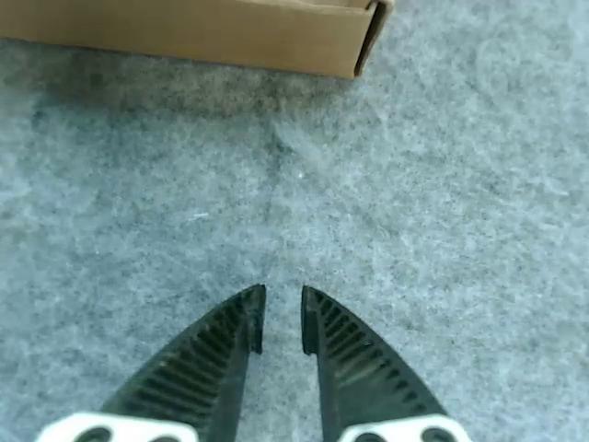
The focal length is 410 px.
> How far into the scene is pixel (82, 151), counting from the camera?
~145 millimeters.
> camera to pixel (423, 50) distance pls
~159 millimeters.
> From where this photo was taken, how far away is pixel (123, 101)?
~149 millimeters.
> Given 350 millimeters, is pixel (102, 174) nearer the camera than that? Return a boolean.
True
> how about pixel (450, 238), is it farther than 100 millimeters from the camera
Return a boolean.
True
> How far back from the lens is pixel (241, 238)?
~142 millimeters.
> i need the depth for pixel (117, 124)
~148 millimeters.
